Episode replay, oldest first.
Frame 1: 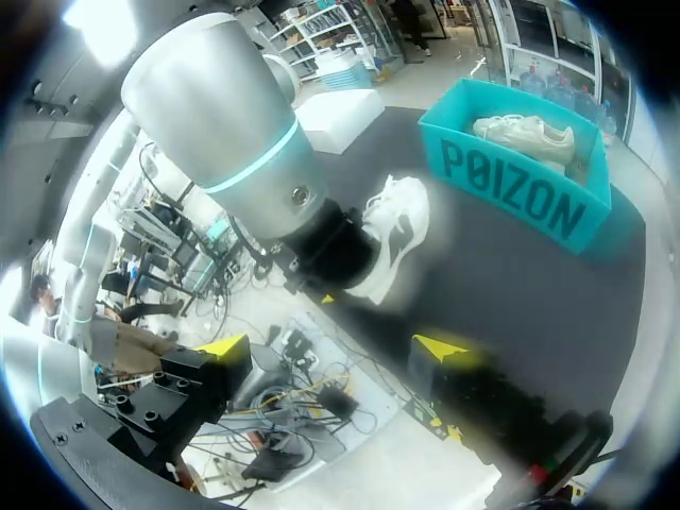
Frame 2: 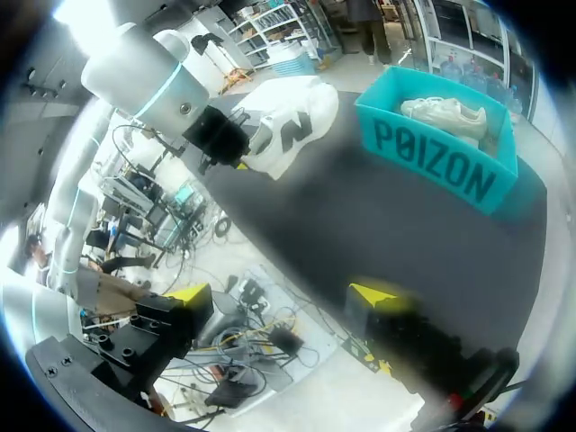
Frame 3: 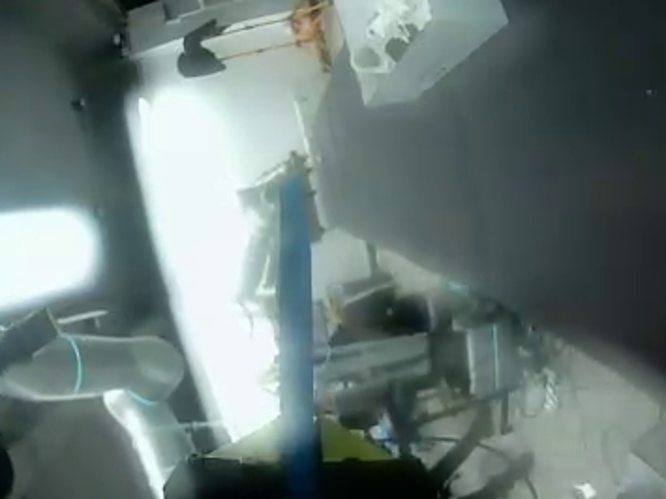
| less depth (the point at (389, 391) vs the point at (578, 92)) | point at (578, 92) |
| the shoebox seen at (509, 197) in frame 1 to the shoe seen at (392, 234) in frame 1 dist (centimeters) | 25.4 |
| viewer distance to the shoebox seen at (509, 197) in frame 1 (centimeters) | 31.9 |
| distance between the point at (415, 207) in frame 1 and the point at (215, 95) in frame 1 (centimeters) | 39.8 |
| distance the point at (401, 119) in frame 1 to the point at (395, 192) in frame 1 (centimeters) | 41.8 |
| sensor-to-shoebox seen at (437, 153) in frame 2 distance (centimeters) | 27.5 |
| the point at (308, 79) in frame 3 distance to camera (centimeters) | 449.1 |
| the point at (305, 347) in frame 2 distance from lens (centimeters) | 88.4 |
